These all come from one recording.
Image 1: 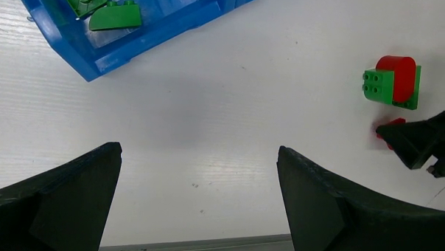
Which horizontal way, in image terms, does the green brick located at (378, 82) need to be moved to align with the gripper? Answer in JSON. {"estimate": "left"}
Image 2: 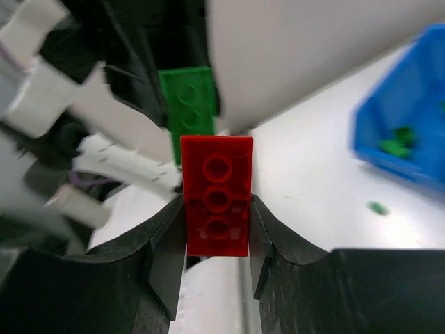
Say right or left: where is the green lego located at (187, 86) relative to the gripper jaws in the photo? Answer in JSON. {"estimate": "left"}
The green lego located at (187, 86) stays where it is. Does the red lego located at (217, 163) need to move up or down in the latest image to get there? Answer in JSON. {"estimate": "up"}
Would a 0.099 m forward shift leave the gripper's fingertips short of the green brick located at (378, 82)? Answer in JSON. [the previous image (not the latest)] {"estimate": true}
